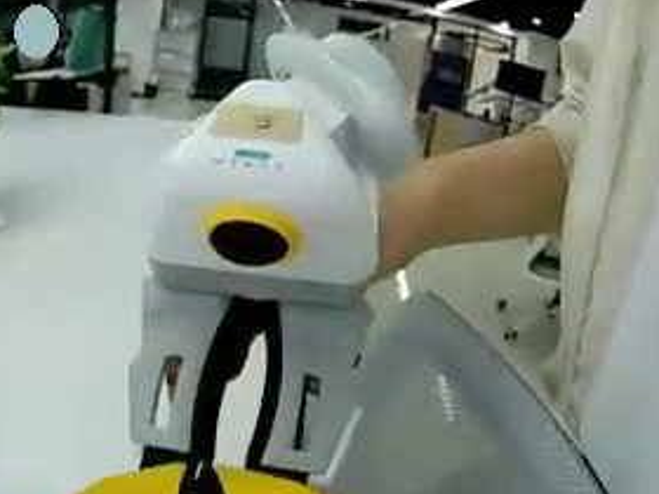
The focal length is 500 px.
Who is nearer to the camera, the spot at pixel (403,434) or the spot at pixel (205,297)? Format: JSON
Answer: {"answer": "spot at pixel (205,297)"}
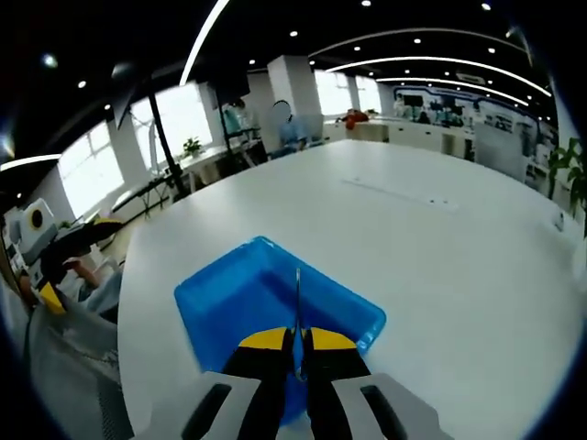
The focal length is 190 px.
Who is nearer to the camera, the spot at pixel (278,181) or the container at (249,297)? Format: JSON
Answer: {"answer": "container at (249,297)"}
